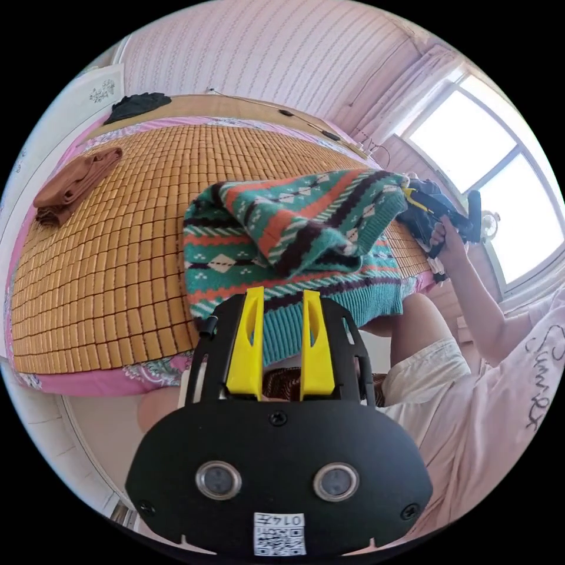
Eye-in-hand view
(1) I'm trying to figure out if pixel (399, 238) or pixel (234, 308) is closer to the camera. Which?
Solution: Pixel (234, 308) sits closer.
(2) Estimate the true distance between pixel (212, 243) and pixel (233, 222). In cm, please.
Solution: About 5.9 cm.
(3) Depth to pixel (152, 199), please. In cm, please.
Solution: Estimated at 24.0 cm.
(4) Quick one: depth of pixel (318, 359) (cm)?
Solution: 7.2 cm or so.
